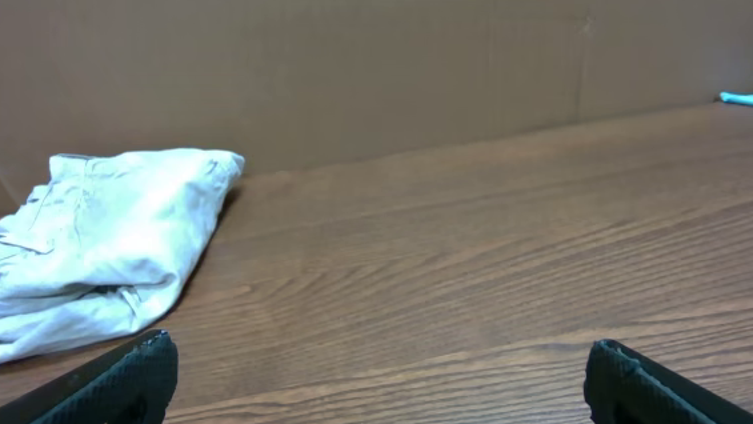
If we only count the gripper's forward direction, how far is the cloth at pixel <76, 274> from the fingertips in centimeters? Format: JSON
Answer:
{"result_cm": 22.0}
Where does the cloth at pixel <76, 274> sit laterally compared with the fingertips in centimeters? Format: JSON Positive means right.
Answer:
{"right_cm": -25.3}
